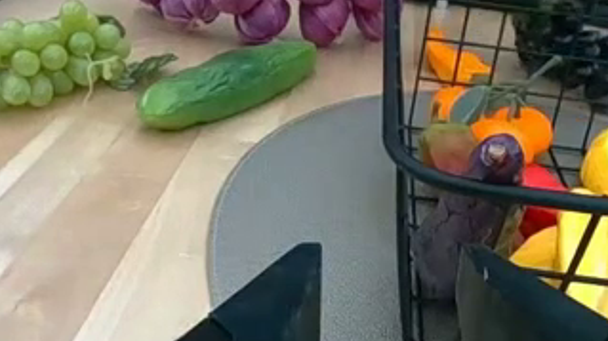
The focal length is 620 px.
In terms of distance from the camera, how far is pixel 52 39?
407mm

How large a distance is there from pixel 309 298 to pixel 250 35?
47.5 centimetres

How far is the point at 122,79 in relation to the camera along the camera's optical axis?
453mm

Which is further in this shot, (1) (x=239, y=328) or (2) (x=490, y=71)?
(2) (x=490, y=71)

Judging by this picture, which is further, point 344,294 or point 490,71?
point 490,71

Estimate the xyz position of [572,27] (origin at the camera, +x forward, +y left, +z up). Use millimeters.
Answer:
(459, -206, 109)

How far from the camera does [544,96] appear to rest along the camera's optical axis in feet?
1.538

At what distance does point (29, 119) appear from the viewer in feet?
1.395

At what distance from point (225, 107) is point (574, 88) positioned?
279mm

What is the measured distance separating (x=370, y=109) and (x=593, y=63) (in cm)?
17.4

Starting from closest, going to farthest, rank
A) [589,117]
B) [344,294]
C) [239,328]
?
1. [239,328]
2. [344,294]
3. [589,117]

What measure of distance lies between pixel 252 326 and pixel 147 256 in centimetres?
26.4

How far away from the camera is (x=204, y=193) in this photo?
376 mm

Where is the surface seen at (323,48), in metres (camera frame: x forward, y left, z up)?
(0.563, -0.018, 0.111)

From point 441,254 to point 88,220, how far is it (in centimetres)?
19.4

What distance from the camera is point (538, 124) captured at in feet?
1.258

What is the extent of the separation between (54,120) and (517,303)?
0.409 m

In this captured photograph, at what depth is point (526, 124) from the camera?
0.381 meters

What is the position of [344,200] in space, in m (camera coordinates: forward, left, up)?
(0.375, -0.025, -0.018)

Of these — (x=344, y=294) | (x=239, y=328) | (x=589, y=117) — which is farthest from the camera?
(x=589, y=117)

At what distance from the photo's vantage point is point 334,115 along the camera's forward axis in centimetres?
46.4

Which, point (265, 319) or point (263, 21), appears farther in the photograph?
point (263, 21)

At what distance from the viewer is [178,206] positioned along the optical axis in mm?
362
